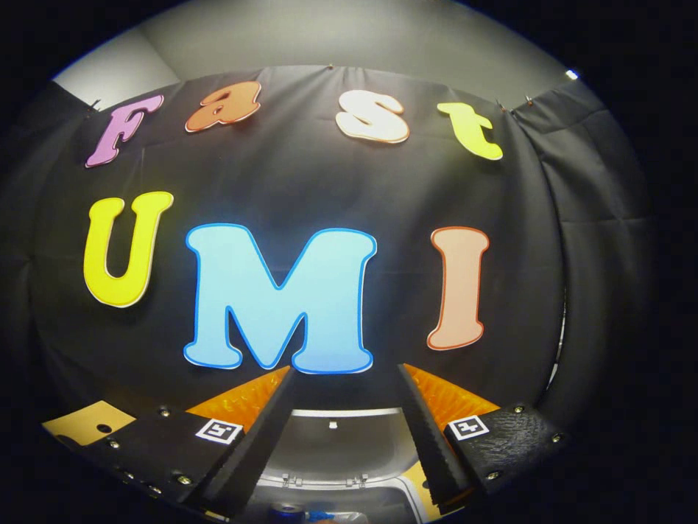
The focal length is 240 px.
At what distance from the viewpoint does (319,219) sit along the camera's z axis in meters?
0.393

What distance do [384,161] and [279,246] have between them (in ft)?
0.910

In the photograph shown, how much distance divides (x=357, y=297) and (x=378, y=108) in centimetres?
49.6

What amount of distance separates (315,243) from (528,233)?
1.681 feet

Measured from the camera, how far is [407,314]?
394 mm

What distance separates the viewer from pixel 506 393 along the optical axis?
39.4cm

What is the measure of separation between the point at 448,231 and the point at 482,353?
0.304 m

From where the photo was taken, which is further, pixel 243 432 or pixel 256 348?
pixel 256 348

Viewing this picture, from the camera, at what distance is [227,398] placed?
3.59 inches

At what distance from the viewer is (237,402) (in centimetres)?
8.9

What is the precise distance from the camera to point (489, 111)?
1.715 feet

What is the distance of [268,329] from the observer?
0.350m

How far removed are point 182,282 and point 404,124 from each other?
23.71 inches

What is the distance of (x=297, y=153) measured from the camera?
1.330 ft

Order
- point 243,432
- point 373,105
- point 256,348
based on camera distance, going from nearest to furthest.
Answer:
point 243,432
point 256,348
point 373,105

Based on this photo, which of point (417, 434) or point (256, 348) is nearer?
point (417, 434)

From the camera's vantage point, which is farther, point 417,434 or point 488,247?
point 488,247

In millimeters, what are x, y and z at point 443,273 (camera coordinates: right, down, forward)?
(178, 23, 416)

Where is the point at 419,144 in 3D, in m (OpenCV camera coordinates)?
(0.157, -0.300, 0.449)

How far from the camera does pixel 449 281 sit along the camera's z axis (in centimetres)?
41.5

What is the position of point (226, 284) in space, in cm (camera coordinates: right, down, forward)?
(-20.4, 4.2, 35.1)

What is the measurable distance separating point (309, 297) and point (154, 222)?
35.8cm

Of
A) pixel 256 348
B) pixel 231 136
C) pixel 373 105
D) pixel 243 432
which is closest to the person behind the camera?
pixel 243 432
